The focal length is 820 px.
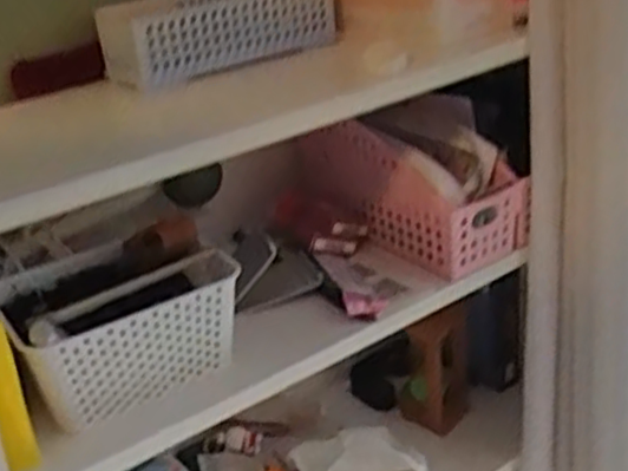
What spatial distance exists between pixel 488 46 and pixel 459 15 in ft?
0.169

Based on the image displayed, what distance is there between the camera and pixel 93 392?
0.666 meters

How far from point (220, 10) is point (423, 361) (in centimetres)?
53.2

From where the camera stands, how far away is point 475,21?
81.5cm

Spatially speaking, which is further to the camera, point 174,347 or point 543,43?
point 543,43

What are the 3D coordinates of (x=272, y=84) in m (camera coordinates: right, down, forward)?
(-0.042, -0.149, 0.812)

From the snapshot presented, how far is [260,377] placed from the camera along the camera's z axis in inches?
29.60

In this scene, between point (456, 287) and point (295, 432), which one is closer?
point (456, 287)

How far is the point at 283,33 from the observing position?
33.87 inches

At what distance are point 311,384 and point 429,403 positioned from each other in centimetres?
16.6

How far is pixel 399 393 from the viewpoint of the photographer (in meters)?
1.146

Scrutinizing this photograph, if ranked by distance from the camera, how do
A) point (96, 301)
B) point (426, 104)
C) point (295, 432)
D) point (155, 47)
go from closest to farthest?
point (96, 301) → point (155, 47) → point (426, 104) → point (295, 432)

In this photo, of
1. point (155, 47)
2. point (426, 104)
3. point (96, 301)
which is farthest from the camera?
point (426, 104)

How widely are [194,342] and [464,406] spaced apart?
21.73 inches

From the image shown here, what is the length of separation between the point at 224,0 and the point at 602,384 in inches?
26.49

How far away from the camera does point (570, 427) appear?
112.4 centimetres

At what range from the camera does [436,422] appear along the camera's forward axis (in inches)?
42.88

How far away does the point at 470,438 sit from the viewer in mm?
1074

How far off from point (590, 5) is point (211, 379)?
1.951 feet

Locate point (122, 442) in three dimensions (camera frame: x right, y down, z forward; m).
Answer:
(-0.163, 0.176, 0.689)

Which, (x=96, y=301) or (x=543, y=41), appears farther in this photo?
(x=543, y=41)

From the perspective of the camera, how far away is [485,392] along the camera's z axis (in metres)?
1.154

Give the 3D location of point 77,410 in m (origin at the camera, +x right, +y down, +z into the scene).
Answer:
(-0.193, 0.142, 0.659)
